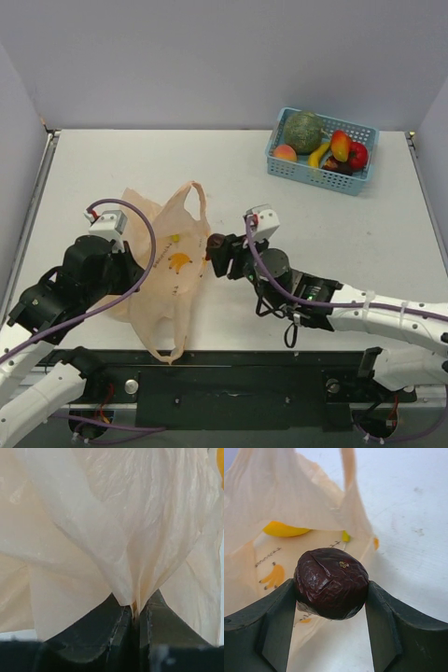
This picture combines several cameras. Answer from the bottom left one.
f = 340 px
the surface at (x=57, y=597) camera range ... 280 millimetres.
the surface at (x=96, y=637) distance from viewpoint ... 82 millimetres.
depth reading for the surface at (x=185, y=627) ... 88 millimetres.
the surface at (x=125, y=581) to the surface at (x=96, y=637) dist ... 53 millimetres.
